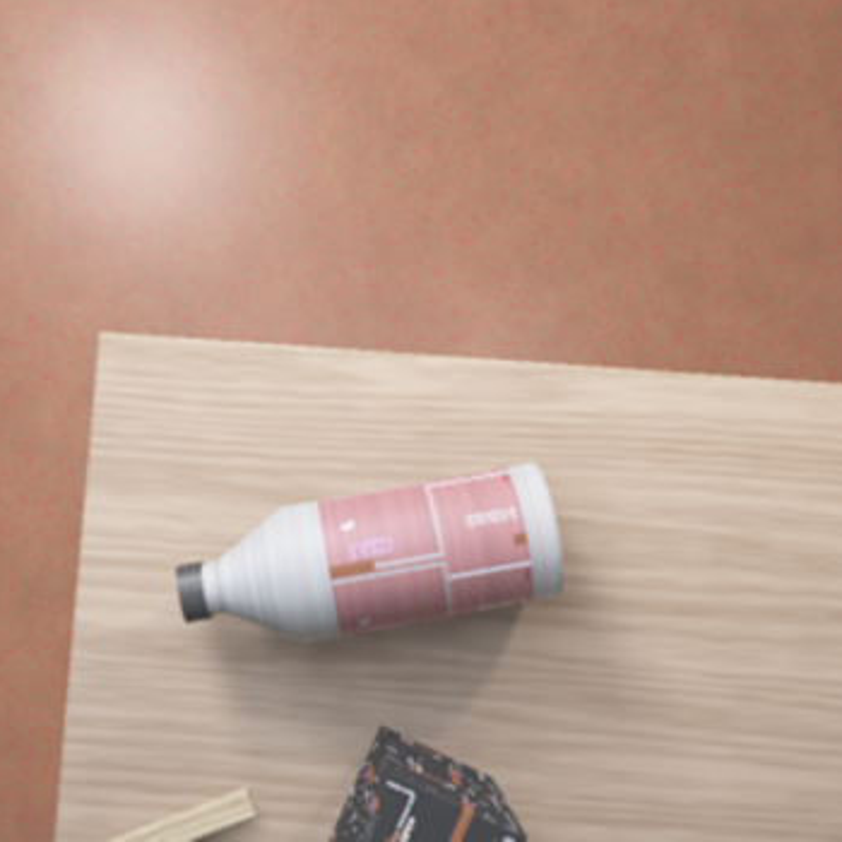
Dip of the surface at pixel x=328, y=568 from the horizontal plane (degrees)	2
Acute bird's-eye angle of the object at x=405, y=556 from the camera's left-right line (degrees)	10
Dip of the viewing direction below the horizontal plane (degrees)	84
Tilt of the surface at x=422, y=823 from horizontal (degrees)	0
